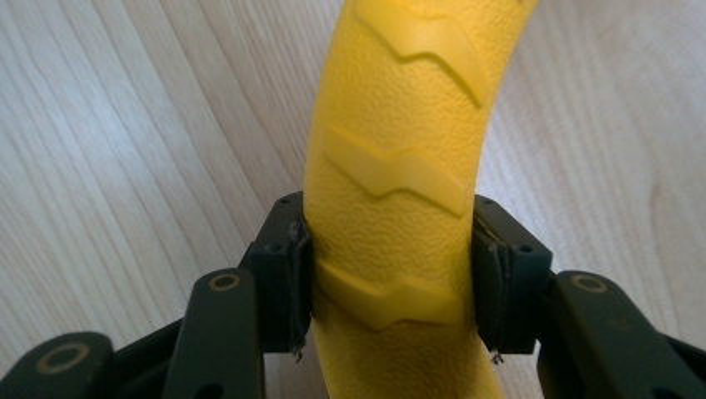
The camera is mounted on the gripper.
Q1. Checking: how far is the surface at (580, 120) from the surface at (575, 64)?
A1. 1.7 centimeters

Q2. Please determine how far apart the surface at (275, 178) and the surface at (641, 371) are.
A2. 9.6 centimeters

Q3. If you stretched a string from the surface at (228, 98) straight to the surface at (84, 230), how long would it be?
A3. 6.6 centimeters

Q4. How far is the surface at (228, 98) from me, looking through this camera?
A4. 11.4 centimeters

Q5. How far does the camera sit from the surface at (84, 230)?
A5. 11.9 centimeters

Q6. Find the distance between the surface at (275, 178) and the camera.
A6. 11.5 centimeters

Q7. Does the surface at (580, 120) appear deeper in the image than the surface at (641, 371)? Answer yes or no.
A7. yes

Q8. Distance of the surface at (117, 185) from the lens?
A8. 11.7 centimeters

